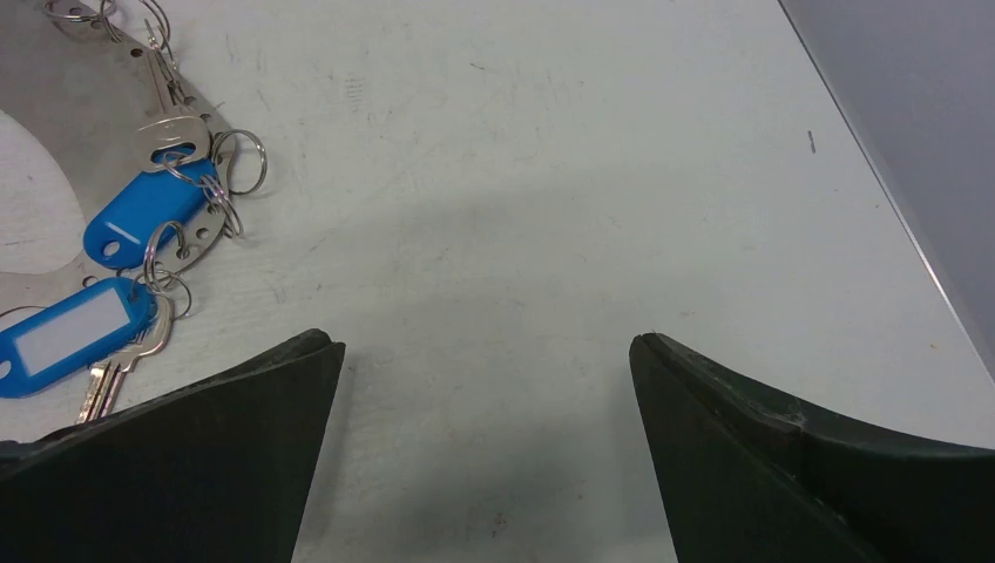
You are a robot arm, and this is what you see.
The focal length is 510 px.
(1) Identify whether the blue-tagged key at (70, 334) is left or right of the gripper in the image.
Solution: Left
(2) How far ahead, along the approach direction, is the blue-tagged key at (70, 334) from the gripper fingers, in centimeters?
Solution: About 0.6 centimetres
